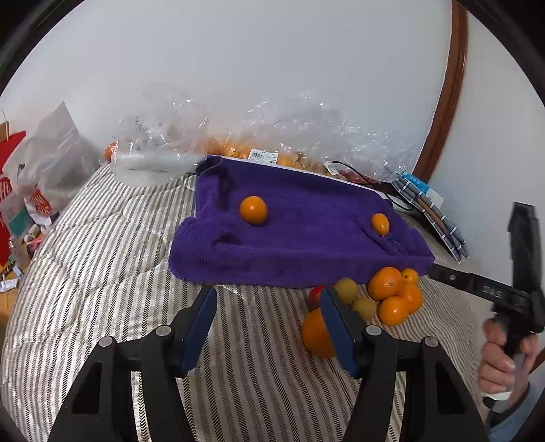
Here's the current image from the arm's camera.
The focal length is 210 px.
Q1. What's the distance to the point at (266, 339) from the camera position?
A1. Approximately 14.7 centimeters.

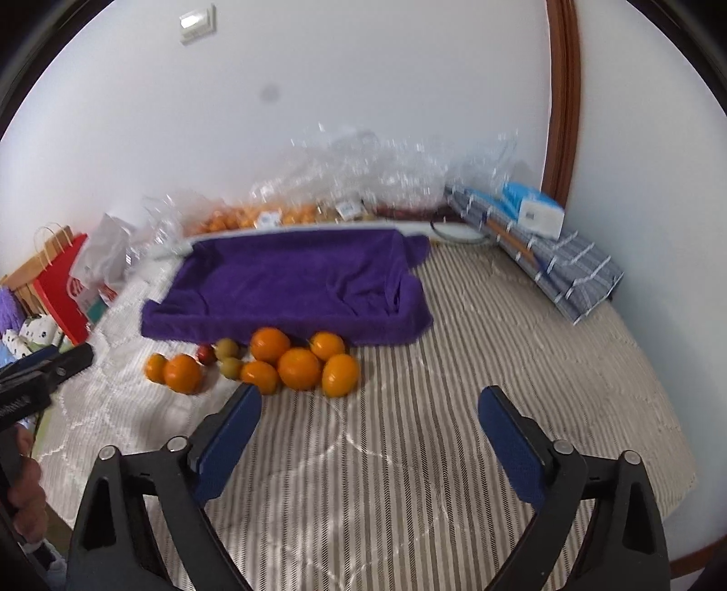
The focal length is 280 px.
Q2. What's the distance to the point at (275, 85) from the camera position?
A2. Approximately 40.3 centimeters.

